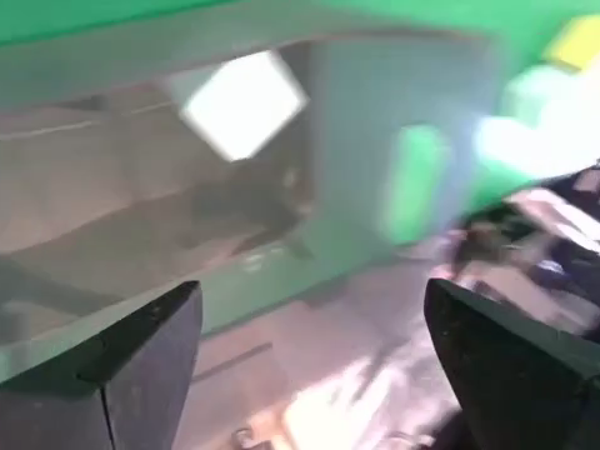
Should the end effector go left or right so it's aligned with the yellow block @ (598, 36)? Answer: right
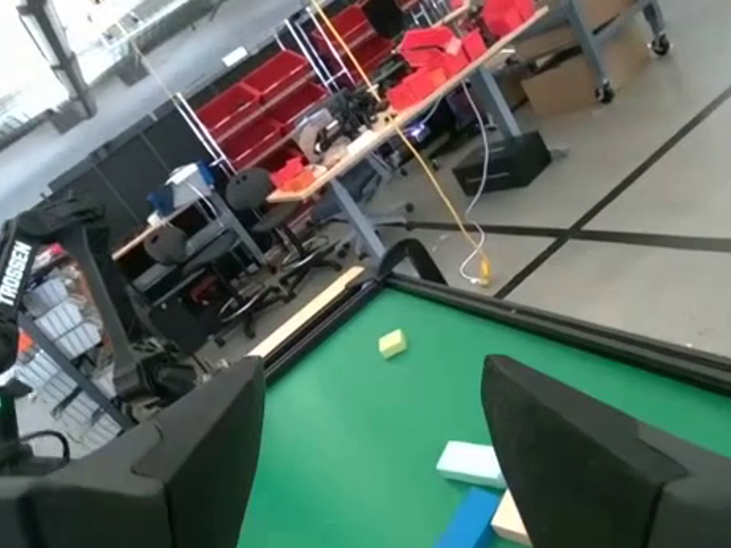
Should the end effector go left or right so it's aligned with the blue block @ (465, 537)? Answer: right
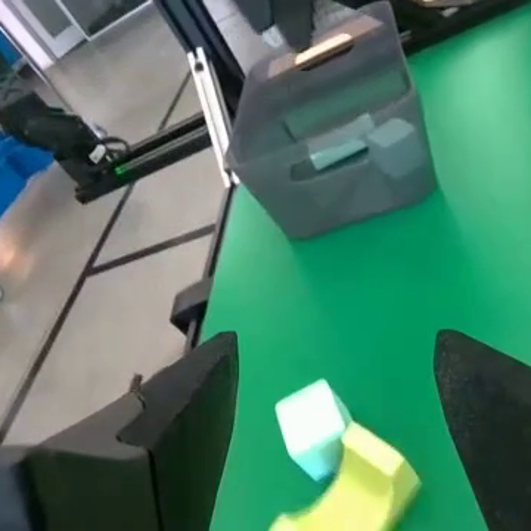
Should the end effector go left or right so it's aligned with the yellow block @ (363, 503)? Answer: right
